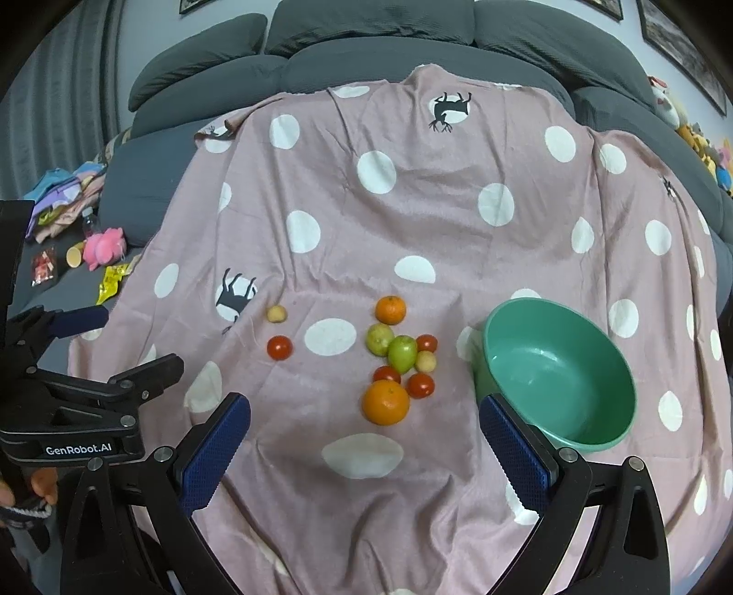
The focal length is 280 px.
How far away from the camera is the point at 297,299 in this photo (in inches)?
16.83

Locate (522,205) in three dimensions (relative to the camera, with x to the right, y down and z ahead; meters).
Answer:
(0.258, -0.177, 0.386)

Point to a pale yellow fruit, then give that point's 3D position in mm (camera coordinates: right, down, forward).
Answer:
(426, 361), at (69, 54, 309)

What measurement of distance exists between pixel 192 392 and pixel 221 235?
0.871 feet

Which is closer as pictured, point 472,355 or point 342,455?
point 342,455

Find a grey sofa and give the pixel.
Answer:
(367, 50)

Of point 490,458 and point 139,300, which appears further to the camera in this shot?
point 139,300

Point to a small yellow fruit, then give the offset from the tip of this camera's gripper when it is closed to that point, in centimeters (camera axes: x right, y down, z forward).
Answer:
(276,314), offset (-12.3, -3.5, 24.9)

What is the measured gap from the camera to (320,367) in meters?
0.328

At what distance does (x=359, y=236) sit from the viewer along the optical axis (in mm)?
456

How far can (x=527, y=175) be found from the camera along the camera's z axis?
36.0 cm

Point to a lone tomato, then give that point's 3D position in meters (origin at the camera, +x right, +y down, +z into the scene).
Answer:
(279, 347), at (-0.102, 0.040, 0.324)

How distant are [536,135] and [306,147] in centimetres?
39.0

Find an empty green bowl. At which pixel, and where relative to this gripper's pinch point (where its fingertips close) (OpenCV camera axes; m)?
[556,370], offset (0.256, 0.040, 0.181)

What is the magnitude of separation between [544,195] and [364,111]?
328 millimetres

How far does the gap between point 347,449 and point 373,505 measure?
0.182 feet

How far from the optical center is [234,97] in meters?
0.511

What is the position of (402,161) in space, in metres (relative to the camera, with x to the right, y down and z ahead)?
(0.057, -0.235, 0.389)

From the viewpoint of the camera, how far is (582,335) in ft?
0.950

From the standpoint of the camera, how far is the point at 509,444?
7.9 centimetres

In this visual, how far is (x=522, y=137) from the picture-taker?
337 millimetres
